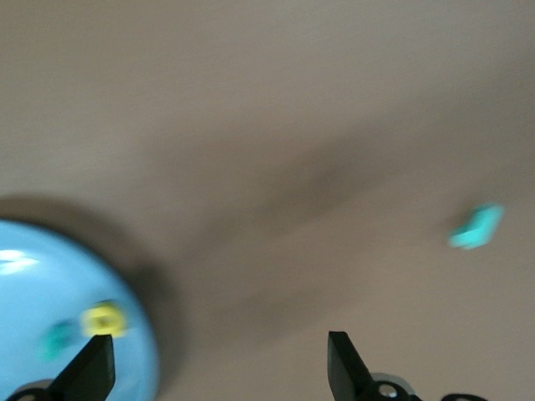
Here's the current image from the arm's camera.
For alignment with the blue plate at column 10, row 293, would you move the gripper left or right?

Hmm, left.

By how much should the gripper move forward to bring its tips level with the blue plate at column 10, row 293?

Around 9.4 cm to go.

